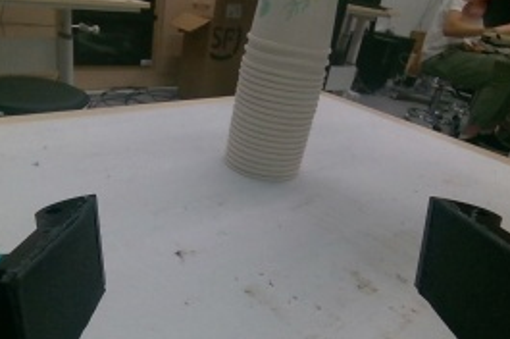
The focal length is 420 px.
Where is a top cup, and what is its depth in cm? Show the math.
Position in the image: (295, 16)
Endpoints: (259, 6), (333, 19)
Apparent size = √((333 - 259)² + (19 - 6)²) = 75 px
Actual size ≈ 5.8 cm
Distance = focal length × actual size / apparent size = 420 × 5.8 / 75 = 32.5 cm
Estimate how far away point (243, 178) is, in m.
0.369
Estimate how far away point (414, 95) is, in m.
3.628
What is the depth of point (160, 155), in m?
0.385
